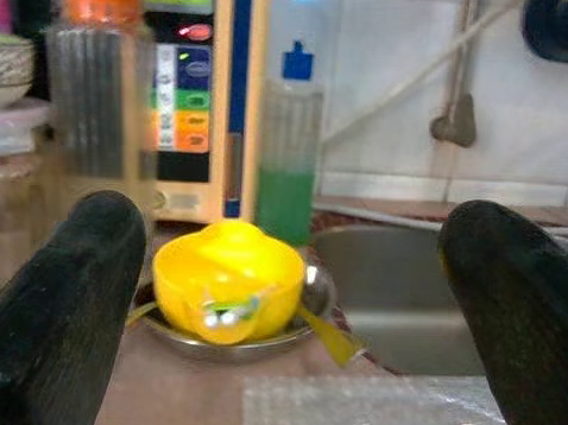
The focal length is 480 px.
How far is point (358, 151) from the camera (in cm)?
67.0
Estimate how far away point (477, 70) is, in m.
0.645
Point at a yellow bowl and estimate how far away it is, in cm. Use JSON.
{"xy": [227, 279], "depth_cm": 38.0}
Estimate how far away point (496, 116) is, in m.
0.669
